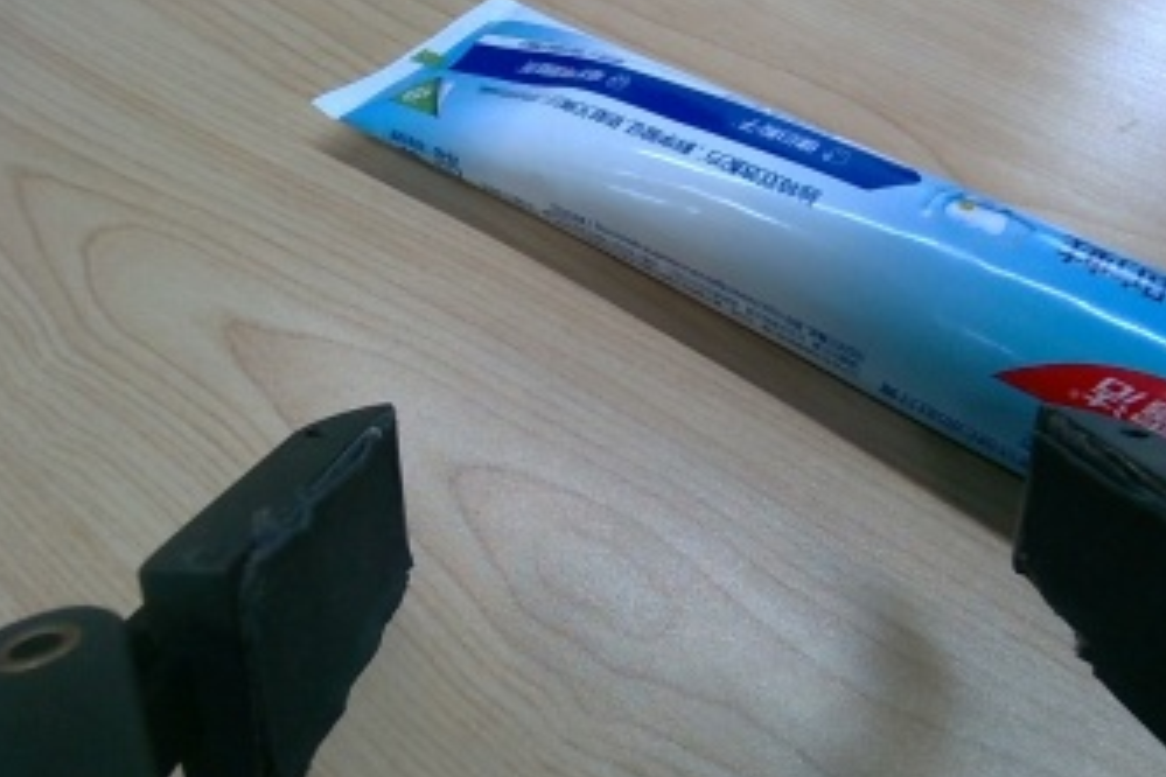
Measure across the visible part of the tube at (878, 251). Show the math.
True size ≈ 3.6 cm
Opposite edges: (829, 369), (913, 170)
Apparent size = √((913 - 829)² + (369 - 170)²) = 216 px
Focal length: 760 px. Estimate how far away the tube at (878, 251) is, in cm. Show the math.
Depth = focal length × true size / apparent size = 760 × 3.6 / 216 = 12.7 cm
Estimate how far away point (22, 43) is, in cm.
19.3
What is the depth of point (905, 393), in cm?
12.7
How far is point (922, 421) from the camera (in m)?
0.130
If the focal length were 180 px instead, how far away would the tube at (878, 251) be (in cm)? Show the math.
Depth = focal length × true size / apparent size = 180 × 3.6 / 216 = 3.0 cm
